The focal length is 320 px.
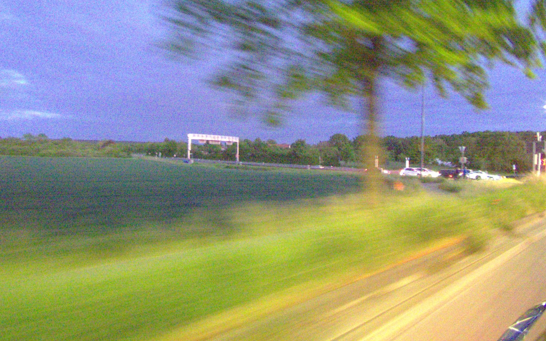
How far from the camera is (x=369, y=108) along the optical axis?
6.63 meters

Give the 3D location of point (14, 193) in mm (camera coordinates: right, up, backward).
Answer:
(-18075, -1541, -21853)

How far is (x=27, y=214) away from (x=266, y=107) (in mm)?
12653

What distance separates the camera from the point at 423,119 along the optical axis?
4042 centimetres

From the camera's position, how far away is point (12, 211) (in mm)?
14839

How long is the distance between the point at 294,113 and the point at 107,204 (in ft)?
43.3

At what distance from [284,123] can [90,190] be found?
21198 mm

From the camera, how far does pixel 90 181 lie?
32.8 m

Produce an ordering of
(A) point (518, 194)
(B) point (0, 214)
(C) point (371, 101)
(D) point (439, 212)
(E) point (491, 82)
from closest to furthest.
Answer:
1. (D) point (439, 212)
2. (C) point (371, 101)
3. (E) point (491, 82)
4. (A) point (518, 194)
5. (B) point (0, 214)

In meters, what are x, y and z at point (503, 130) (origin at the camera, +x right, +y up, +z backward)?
(55.21, 9.31, -79.95)

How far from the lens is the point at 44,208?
52.2ft

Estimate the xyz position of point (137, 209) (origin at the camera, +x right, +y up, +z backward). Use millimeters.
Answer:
(-6777, -1882, -15879)

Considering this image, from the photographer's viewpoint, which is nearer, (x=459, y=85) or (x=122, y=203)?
(x=459, y=85)

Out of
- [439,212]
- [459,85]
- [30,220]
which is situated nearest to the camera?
[439,212]

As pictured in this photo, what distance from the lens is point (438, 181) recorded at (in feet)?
127

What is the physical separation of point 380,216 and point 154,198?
17.1m

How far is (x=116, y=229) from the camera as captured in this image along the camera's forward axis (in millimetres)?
11700

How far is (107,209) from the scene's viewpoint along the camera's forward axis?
50.9 feet

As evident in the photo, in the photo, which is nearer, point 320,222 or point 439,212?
point 439,212

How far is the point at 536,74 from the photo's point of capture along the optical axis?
7939 mm

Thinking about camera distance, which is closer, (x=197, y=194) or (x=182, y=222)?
(x=182, y=222)

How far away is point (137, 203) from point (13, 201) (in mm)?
7458

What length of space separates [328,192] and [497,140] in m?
72.4
